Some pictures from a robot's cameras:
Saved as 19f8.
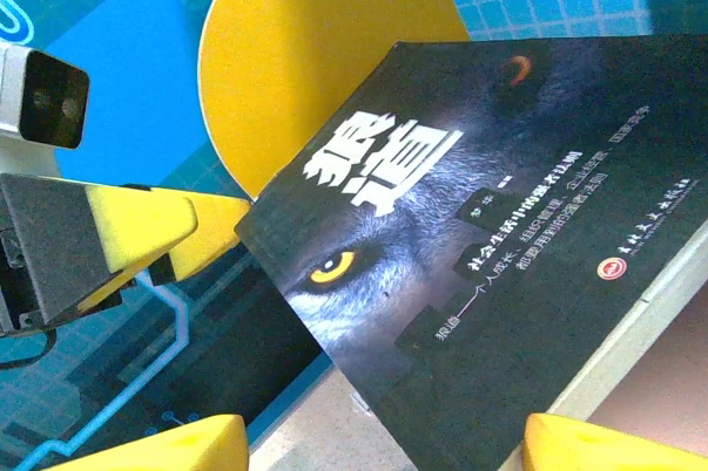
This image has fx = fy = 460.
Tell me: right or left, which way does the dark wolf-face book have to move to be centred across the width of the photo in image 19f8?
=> left
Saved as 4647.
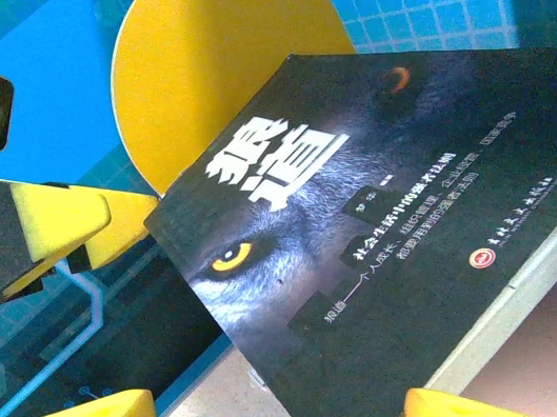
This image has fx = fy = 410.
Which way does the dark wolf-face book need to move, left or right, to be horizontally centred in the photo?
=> left
